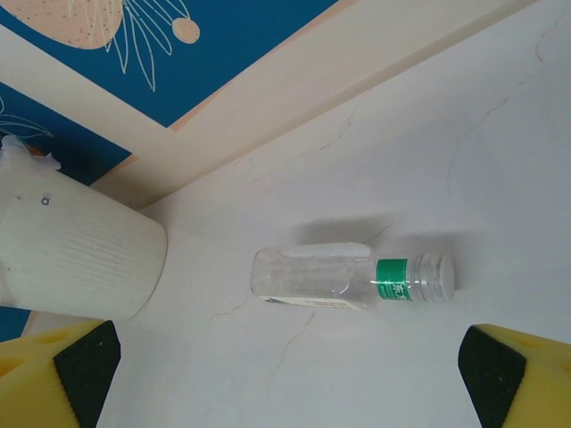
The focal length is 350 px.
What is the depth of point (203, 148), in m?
0.65
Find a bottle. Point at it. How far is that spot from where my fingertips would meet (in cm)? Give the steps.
Where the fingertips would meet: pixel (288, 339), depth: about 9.4 cm
Bottle: pixel (330, 275), depth: about 35.0 cm
Forward = object depth - fingertip depth = 35.0 - 9.4 = 25.6 cm
Right of the fingertips: about 4.5 cm
Down from the fingertips: about 2.8 cm
Total distance = sqrt(forward^2 + right^2 + down^2) = sqrt(25.6^2 + 4.5^2 + 2.8^2) = 26.1 cm
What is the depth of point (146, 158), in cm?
69.7
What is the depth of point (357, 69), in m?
0.47
